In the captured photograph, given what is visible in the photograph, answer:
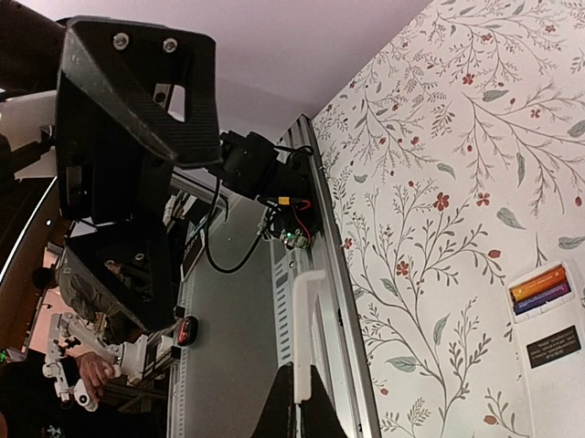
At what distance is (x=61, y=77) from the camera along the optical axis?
0.306 ft

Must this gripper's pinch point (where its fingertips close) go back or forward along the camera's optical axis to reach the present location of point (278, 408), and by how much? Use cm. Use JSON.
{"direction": "back", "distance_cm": 2.5}

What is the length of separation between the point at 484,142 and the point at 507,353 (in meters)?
0.198

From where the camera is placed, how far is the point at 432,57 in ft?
1.235

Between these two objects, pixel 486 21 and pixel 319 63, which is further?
pixel 319 63

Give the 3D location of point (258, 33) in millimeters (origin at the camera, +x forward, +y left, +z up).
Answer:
(505, 66, 339)

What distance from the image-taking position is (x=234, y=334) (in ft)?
1.632

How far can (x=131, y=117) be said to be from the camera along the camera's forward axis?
0.079 meters

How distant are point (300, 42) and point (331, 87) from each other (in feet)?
0.375

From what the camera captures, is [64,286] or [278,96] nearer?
[278,96]

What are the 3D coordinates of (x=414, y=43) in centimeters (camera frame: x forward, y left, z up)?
(42.3, -19.3, 28.0)

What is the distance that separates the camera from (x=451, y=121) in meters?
0.312

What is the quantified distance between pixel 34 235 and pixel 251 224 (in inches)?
154.68

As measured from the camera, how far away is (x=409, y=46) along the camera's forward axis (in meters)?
0.432

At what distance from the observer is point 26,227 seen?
9.586 ft

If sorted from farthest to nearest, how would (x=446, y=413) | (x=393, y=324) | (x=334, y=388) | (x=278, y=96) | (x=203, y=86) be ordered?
1. (x=278, y=96)
2. (x=393, y=324)
3. (x=446, y=413)
4. (x=203, y=86)
5. (x=334, y=388)

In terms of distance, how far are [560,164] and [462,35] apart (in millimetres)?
257

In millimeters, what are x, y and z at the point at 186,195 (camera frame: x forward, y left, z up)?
(1213, 437, 87)

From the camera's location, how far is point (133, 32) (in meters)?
0.095

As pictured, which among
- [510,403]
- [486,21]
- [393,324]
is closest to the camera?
[510,403]

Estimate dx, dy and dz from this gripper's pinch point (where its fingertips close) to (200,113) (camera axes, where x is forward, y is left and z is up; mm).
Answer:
(0, 31, 86)

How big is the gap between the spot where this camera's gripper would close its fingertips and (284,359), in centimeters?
30.8

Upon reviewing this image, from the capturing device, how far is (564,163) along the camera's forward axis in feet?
0.620

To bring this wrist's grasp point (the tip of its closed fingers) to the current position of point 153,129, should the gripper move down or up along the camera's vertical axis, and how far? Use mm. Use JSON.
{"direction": "up", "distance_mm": 77}

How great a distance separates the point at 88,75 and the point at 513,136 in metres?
0.320

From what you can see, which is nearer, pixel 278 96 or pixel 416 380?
pixel 416 380

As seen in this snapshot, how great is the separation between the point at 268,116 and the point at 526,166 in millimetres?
522
